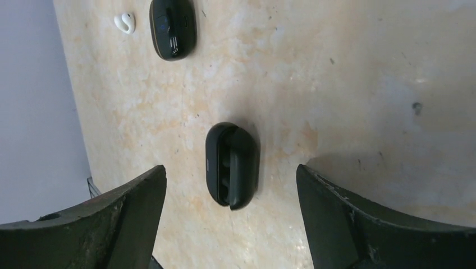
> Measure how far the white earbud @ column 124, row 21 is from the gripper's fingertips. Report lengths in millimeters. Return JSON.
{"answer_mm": 229}
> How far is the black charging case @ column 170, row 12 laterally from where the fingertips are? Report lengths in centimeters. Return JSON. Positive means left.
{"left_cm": 4.7}
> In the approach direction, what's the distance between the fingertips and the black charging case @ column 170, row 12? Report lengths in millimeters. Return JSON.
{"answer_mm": 110}
